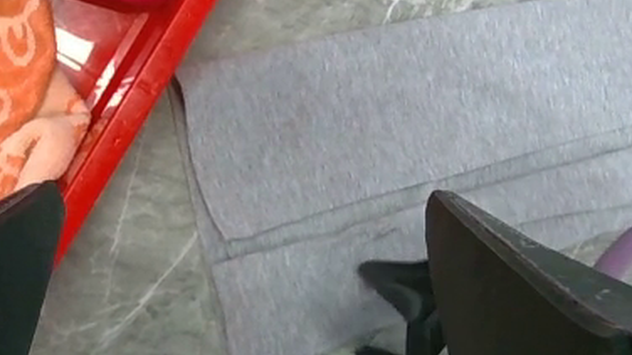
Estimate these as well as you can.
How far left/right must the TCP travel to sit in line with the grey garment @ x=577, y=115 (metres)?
right: 0.224 metres
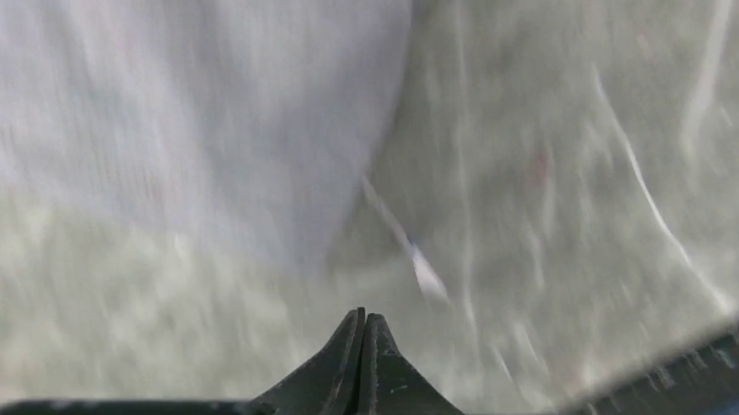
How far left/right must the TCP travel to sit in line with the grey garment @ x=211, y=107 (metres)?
left: 0.043 metres
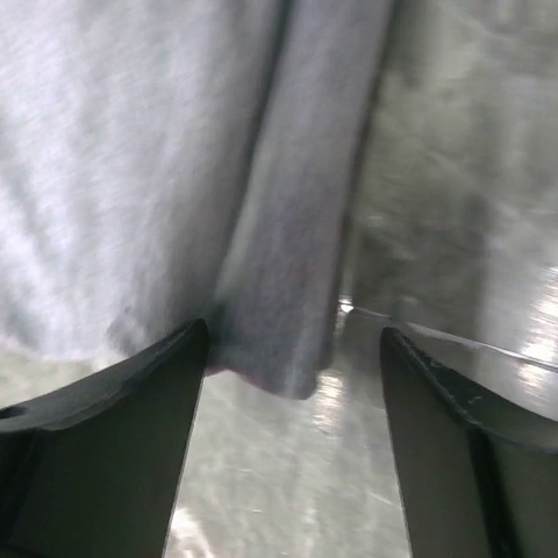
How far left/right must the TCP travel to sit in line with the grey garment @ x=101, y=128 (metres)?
left: 0.072 metres
